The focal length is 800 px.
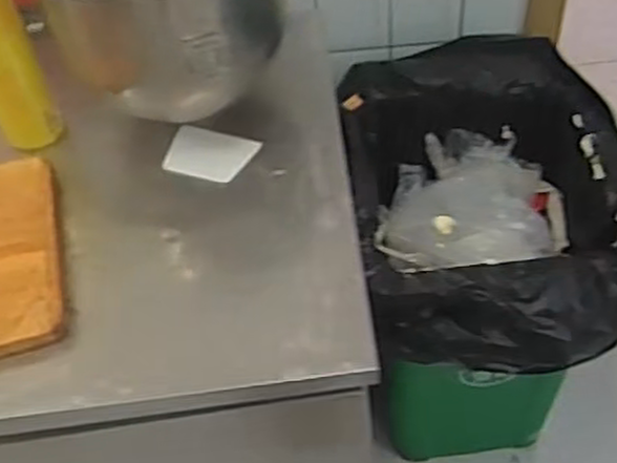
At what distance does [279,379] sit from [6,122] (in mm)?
618

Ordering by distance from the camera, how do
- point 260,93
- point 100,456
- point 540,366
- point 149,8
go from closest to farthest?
point 149,8 → point 540,366 → point 260,93 → point 100,456

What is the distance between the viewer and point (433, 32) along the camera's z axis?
164.9 cm

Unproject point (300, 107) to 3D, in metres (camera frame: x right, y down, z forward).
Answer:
(-0.011, -0.195, 1.273)

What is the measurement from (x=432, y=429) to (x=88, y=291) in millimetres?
845

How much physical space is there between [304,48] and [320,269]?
44.0 centimetres

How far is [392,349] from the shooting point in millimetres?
1202

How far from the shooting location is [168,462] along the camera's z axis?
1579 millimetres

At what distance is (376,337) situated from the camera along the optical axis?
3.274 feet

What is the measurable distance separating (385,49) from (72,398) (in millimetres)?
994

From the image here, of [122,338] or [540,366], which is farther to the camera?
[540,366]

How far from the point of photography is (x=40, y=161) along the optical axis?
122.6 centimetres

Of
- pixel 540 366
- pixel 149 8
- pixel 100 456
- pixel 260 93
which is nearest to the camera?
pixel 149 8

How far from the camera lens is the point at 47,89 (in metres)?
1.304

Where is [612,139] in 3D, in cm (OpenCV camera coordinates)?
(49.4, -15.2, 125.7)

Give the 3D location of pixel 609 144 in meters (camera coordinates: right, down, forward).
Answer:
(0.488, -0.143, 1.255)

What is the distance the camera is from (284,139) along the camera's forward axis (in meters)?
1.235

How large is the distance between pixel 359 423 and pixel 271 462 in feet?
0.659

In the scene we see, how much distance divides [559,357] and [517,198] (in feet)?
0.945

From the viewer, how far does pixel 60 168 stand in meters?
1.268

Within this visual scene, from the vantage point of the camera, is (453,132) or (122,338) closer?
(122,338)

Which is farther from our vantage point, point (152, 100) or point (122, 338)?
point (152, 100)

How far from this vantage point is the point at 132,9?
106.7 cm
